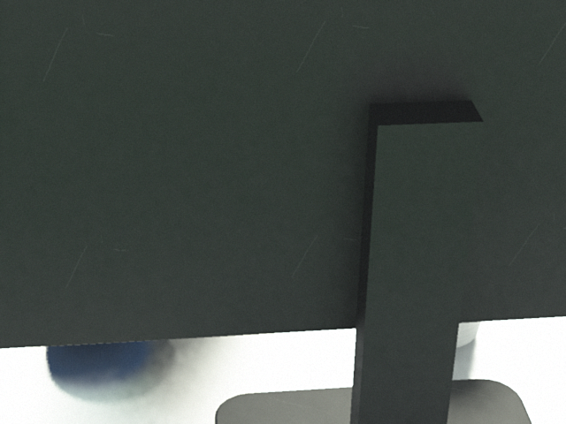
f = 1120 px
I want to know how far the spot at column 495, row 98 is from the camera. (in centimetres)
Answer: That's 60.0 centimeters.
Is the gap between the camera and the spot at column 146, row 143 smaller than 100 centimeters? Write 1 for yes and 0 for no.
Answer: 1
How far do you reckon the spot at column 495, row 98 is from the spot at column 542, row 324? (in centimetres)
Answer: Around 34.1 centimeters, point to point.
Tell me how far into the scene the spot at column 393, row 158 sits, measured from the camera. (in centimetres)
Answer: Roughly 58.2 centimeters.
I want to know how far the spot at column 365, row 376 is from the spot at column 146, row 143. (in centimetres)
Answer: Straight line: 19.1 centimeters.
From the camera, how far is the spot at column 293, row 317? (in centimetres)
Answer: I'd say 66.2 centimeters.
Which lies at a shorter distance from the camera: the spot at column 240, row 343 or the spot at column 365, row 376?
Answer: The spot at column 365, row 376 is closer.
